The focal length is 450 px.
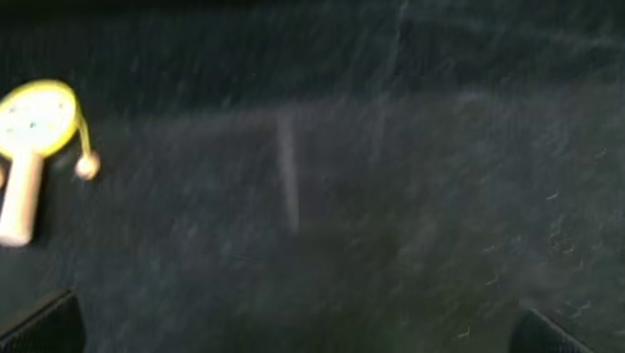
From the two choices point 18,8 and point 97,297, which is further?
point 18,8

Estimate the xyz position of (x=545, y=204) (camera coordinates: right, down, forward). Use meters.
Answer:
(0.126, 0.015, 0.247)

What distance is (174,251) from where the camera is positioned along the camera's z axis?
0.764ft

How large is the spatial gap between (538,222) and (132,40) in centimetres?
27.4

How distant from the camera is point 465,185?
0.251 m

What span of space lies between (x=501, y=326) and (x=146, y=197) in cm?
19.2

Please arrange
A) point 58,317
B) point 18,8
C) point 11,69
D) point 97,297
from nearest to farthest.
1. point 58,317
2. point 97,297
3. point 11,69
4. point 18,8

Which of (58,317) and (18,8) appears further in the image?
(18,8)

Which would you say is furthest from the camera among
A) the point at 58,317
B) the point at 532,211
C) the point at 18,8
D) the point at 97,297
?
the point at 18,8

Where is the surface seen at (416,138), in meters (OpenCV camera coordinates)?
(0.061, -0.022, 0.265)

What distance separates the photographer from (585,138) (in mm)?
268

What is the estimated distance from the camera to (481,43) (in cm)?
30.1

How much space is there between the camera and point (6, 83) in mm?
282

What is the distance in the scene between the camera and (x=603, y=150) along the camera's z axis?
0.264m

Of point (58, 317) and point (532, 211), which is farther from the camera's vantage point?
point (532, 211)

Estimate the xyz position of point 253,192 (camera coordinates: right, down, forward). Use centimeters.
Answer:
(-3.2, 0.9, 24.9)

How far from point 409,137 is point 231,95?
4.37 inches

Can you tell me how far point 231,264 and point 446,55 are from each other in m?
0.190

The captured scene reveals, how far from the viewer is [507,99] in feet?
0.917

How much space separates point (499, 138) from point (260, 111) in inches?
5.57

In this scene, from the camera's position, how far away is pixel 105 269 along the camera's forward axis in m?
0.228

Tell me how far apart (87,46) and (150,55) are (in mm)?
46

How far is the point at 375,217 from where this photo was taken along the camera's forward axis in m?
0.242
